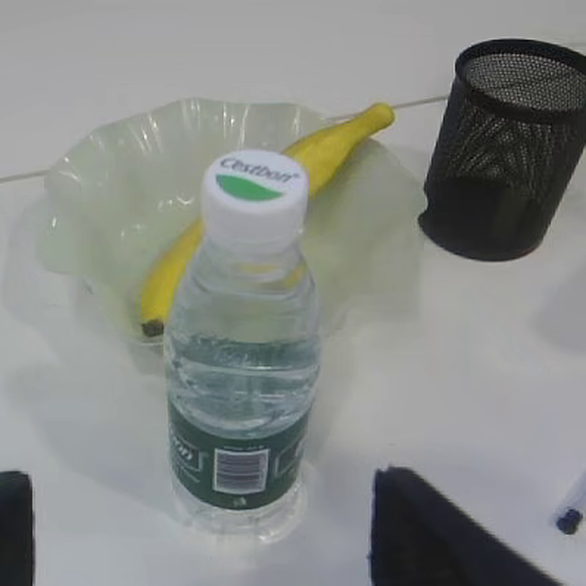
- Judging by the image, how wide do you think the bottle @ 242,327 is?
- 5.5 centimeters.
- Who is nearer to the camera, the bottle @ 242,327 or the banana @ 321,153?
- The bottle.
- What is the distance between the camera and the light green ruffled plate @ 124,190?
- 45.3 centimeters.
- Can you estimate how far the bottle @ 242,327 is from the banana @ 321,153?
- 22.5 centimeters.
